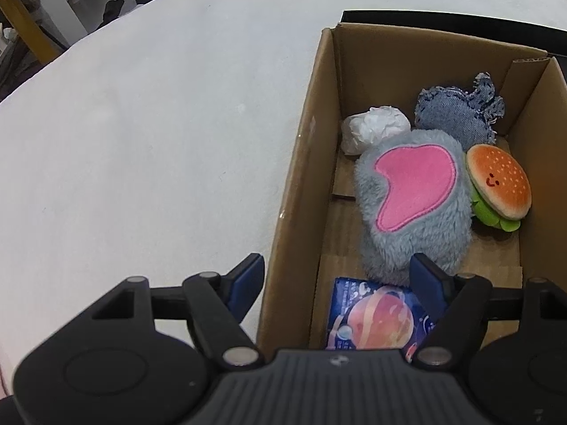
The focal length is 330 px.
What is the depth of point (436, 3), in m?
0.357
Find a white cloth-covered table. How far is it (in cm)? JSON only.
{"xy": [163, 106], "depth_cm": 33.1}
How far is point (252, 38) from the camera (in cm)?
36.4
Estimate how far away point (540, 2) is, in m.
0.342
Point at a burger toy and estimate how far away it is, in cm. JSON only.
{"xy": [499, 186], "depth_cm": 18.2}
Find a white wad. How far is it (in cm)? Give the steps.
Pixel: (372, 126)
Opposite edges: (341, 142), (402, 112)
Size in the image = sqrt((402 - 341)^2 + (142 - 112)^2) = 68 px
Physical size ≈ 4.7 cm
Distance = focal length * physical size / size in the image = 330 * 4.7 / 68 = 22.8 cm
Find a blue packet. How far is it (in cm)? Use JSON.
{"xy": [377, 315], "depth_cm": 16.9}
